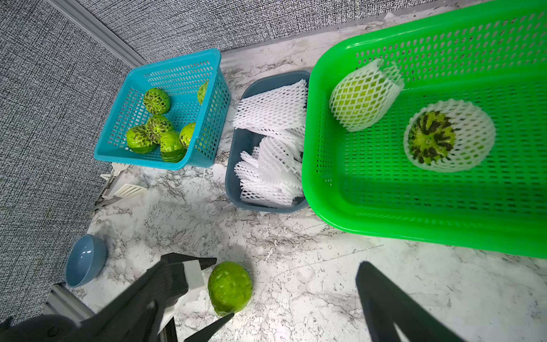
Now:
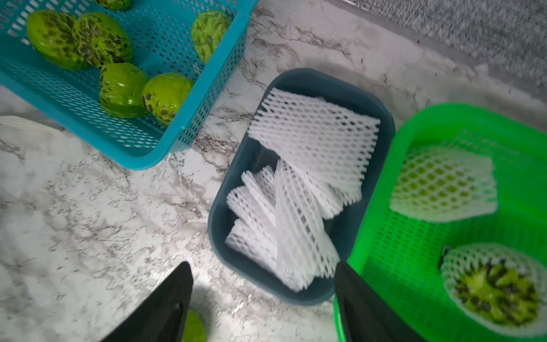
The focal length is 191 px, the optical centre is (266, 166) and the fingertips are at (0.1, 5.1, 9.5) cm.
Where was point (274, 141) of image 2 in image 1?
[246, 122]
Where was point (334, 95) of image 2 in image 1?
[279, 84]
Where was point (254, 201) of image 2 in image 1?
[250, 164]
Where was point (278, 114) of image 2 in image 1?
[246, 109]
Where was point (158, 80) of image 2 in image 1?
[185, 127]
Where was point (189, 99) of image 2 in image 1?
[196, 123]
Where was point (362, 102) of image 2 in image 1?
[294, 78]
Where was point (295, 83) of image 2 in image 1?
[255, 91]
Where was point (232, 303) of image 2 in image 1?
[264, 252]
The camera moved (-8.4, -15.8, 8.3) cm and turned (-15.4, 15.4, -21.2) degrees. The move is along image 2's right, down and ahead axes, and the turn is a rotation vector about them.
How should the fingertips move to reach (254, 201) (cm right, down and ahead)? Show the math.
Match in image 1: (250, 164)
Lens distortion: small
With the camera's turn undone = (250, 164) rotated by (15.4, -15.4, 21.2) degrees = (207, 94)
Parallax in y = 94 − 201 = -107 px
Pixels from centre = 94 − 166 = -72 px
Depth = (focal length × move down − pixels from centre × move ahead) ÷ parallax = (191 × (-15.8) − (-72) × 8.3) ÷ (-107) = (-3017.8 − (-597.6)) ÷ (-107) = -2420.2 ÷ (-107) = 22.6 cm
Right of the camera ≈ -1.4 cm
Down from the camera ≈ 3.8 cm
From the fingertips = (right, down, depth) − fingertips = (-1.4, 3.8, 22.6) − (0.1, 5.1, 9.5) = (-1.5, -1.3, 13.1) cm
If I closed now, would that point be between the fingertips? no
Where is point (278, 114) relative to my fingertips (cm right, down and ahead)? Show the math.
Match in image 1: (246, 109)
Lens distortion: small
With the camera's turn undone = (246, 109) rotated by (15.4, -15.4, 21.2) degrees = (223, 27)
Parallax in y = 27 − 114 = -87 px
Pixels from centre = 27 − 166 = -139 px
Depth = (focal length × move down − pixels from centre × move ahead) ÷ parallax = (191 × (-15.8) − (-139) × 8.3) ÷ (-87) = (-3017.8 − (-1153.7)) ÷ (-87) = -1864.1 ÷ (-87) = 21.4 cm
Right of the camera ≈ 1.3 cm
Down from the camera ≈ -5.4 cm
From the fingertips = (right, down, depth) − fingertips = (1.3, -5.4, 21.4) − (0.1, 5.1, 9.5) = (1.2, -10.5, 11.9) cm
If I closed now, would that point be between the fingertips? no
